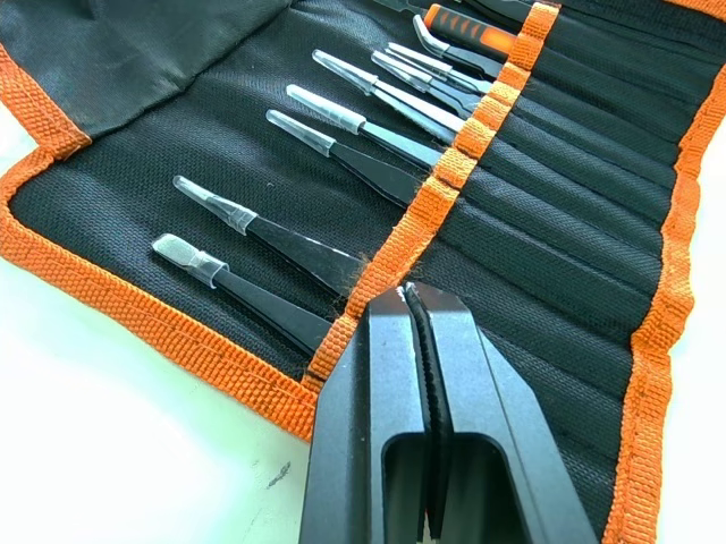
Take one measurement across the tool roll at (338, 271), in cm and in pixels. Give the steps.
Physical size ≈ 16.4 cm
Opposite edges: (32, 271), (686, 271)
Apparent size = 686 − 32 = 654 px
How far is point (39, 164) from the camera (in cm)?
11.0
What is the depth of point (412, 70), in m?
0.147
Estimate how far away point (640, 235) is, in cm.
12.4
